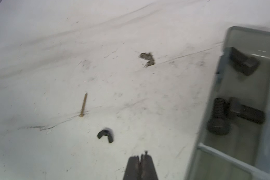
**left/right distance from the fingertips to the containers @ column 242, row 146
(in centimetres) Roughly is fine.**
It comes to 13 cm right.

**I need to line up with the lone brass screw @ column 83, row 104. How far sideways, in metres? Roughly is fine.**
From here, 0.09 m left.

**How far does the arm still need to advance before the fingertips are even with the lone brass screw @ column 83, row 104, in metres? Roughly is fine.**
0.18 m ahead.

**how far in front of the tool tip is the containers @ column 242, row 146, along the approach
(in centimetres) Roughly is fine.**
About 8 cm.

